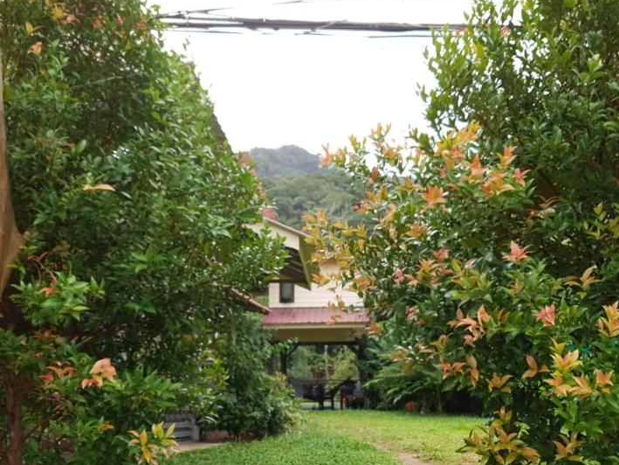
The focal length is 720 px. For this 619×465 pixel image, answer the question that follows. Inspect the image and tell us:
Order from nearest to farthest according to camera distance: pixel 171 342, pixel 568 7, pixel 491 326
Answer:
pixel 491 326 → pixel 568 7 → pixel 171 342

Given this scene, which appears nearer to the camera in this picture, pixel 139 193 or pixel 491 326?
pixel 491 326

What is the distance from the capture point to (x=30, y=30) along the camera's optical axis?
13.5ft

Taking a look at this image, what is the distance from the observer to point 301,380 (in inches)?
1121

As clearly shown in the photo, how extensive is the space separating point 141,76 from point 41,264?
133 cm

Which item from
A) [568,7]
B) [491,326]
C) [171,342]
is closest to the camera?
[491,326]

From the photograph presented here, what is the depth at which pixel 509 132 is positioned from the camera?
3962 mm

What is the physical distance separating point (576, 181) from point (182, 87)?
2.22 m

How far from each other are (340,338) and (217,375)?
20313 mm

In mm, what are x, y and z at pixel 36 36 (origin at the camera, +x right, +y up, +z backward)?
(-1646, 1180, -4343)

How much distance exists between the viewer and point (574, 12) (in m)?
3.87

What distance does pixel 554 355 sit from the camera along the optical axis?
2987mm

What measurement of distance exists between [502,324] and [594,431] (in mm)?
563

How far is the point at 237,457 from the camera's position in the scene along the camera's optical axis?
11.5 metres

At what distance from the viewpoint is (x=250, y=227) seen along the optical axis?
4608mm

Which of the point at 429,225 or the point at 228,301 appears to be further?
the point at 228,301

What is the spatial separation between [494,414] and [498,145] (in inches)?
54.6

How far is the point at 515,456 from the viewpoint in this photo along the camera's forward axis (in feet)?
11.1

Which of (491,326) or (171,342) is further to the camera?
(171,342)

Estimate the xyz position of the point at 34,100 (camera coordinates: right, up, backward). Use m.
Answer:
(-1.51, 0.72, -3.95)

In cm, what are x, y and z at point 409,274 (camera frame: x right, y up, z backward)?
(51, -21, -363)

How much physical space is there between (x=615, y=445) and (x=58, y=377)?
8.99 ft

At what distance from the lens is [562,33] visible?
3811 mm
